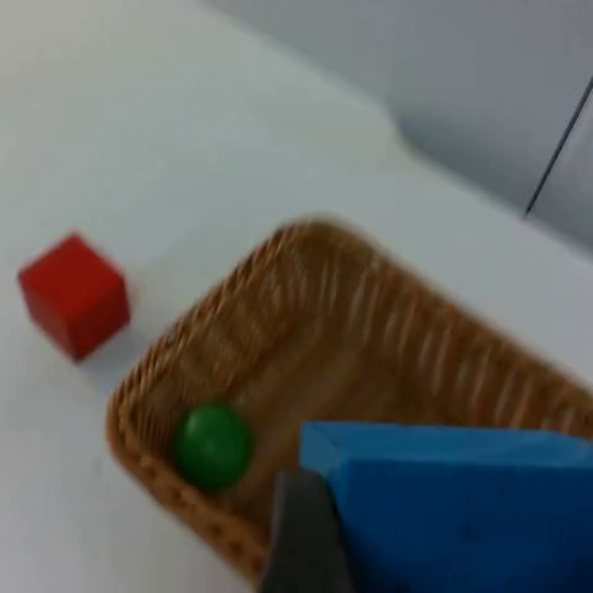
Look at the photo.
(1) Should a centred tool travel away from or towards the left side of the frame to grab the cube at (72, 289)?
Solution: towards
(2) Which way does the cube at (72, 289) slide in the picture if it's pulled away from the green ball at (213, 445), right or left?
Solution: left
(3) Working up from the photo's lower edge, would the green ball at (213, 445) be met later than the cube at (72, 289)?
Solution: no
